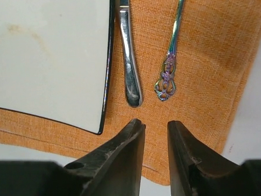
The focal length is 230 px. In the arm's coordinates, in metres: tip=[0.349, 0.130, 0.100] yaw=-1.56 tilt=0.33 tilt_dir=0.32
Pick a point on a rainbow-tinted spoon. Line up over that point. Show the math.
Rainbow-tinted spoon: at (178, 25)
Where the gripper would land: (164, 70)
Error right in the picture ~ 0.010 m
Error up in the picture ~ 0.042 m
Picture right, in the arm's axes = (cos(yaw), sin(yaw)) = (cos(-1.56), sin(-1.56)) = (0.011, -1.000)
Picture up, in the arm's axes = (-sin(yaw), cos(yaw)) = (1.000, 0.011)
Move = error right * picture right + error up * picture up = 0.010 * (0.011, -1.000) + 0.042 * (1.000, 0.011) = (0.042, -0.010) m
Goal = tip + move = (0.349, 0.130) + (0.042, -0.010) = (0.391, 0.120) m
Length of the move = sqrt(0.042**2 + (-0.010)**2) = 0.043 m
Lined up before moving (within 0.02 m)? 0.043 >= 0.02, so no
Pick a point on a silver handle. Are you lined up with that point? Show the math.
Silver handle: at (128, 43)
Where the gripper would land: (164, 70)
Error right in the picture ~ -0.033 m
Error up in the picture ~ 0.025 m
Picture right, in the arm's axes = (cos(yaw), sin(yaw)) = (cos(-1.56), sin(-1.56)) = (0.011, -1.000)
Picture up, in the arm's axes = (-sin(yaw), cos(yaw)) = (1.000, 0.011)
Move = error right * picture right + error up * picture up = -0.033 * (0.011, -1.000) + 0.025 * (1.000, 0.011) = (0.025, 0.033) m
Goal = tip + move = (0.349, 0.130) + (0.025, 0.033) = (0.374, 0.163) m
Length of the move = sqrt(0.025**2 + 0.033**2) = 0.041 m
Lined up (within 0.02 m)? 0.041 >= 0.02, so no
